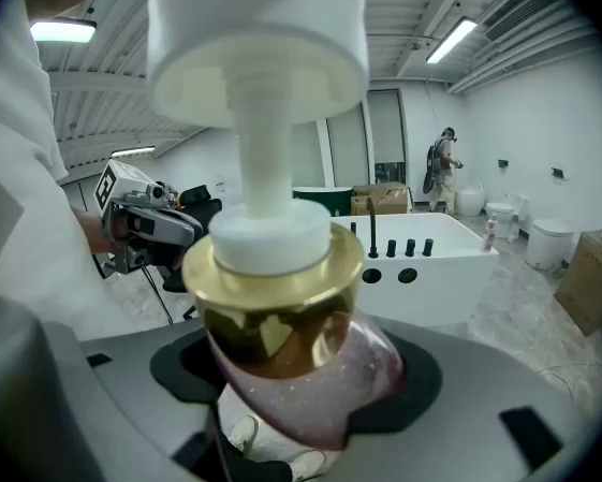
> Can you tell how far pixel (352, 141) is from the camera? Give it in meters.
Approx. 3.11 m
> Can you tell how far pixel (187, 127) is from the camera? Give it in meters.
Approx. 3.25 m
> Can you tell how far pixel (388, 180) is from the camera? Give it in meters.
Approx. 3.34 m
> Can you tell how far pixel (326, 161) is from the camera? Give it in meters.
Approx. 3.34 m
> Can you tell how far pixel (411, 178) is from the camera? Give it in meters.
Approx. 2.96 m
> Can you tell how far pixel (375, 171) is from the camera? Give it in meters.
Approx. 3.30 m
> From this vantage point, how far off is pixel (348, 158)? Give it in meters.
Approx. 3.29 m
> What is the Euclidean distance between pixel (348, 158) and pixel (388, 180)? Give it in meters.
Approx. 1.06 m
